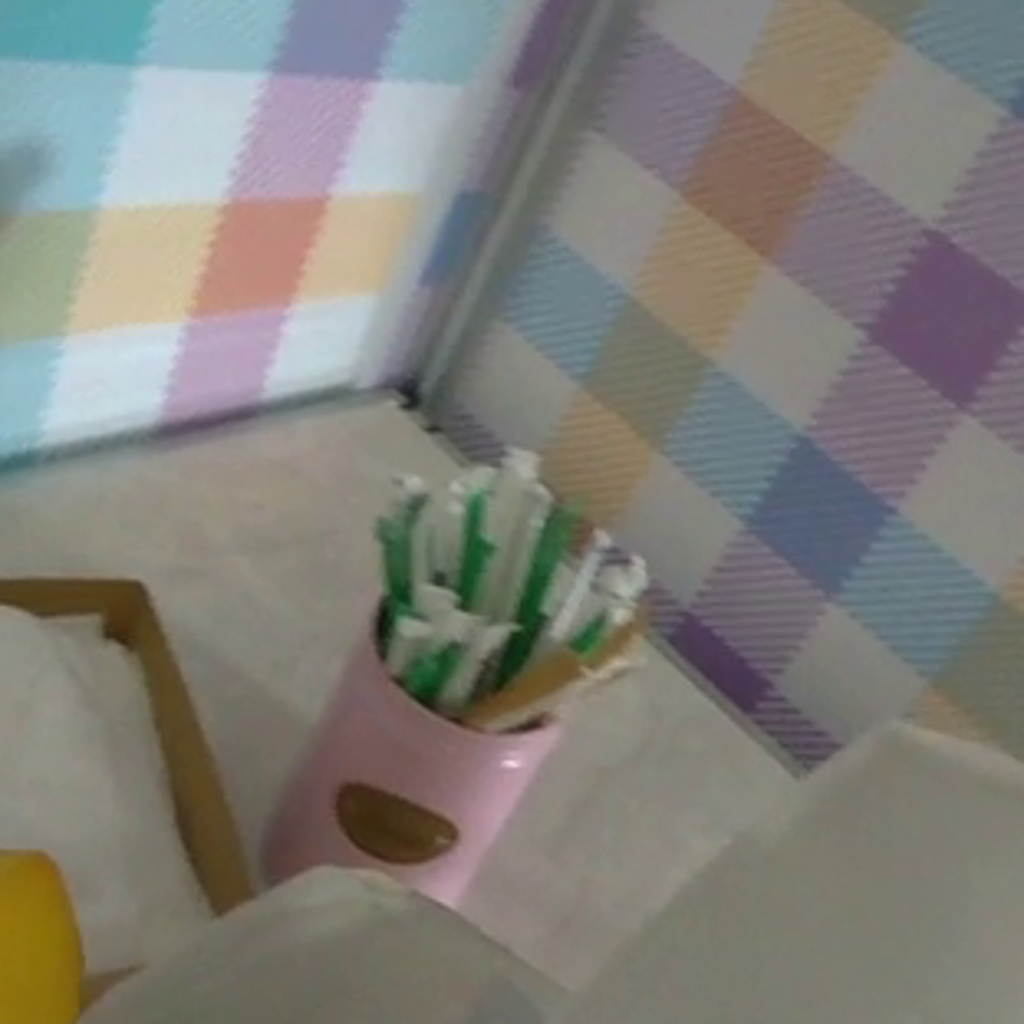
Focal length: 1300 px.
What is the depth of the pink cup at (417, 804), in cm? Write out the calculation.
Real size: about 9.6 cm
Edges: (307, 749), (493, 842)
Apparent size = sqrt((493 - 307)^2 + (842 - 749)^2) = 208 px
Depth = focal length * real size / apparent size = 1300 * 9.6 / 208 = 60.0 cm
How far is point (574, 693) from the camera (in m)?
0.545
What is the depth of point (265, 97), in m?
0.767
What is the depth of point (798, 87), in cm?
88.7
